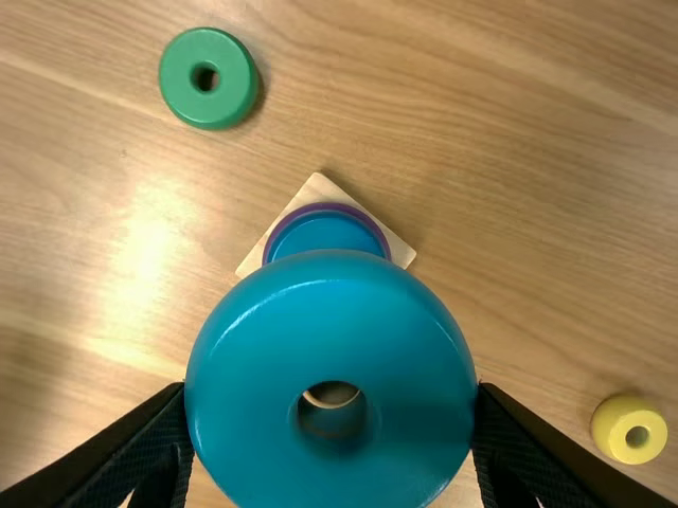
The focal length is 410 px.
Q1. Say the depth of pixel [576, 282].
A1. 29.0 centimeters.

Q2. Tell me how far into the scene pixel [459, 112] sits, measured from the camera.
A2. 26.7 centimeters.

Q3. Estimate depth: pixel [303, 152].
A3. 26.8 centimeters.

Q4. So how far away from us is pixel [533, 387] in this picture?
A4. 30.2 centimeters.

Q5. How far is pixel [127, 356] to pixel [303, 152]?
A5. 18.6 centimeters.

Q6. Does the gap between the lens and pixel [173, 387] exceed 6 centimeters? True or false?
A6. True.

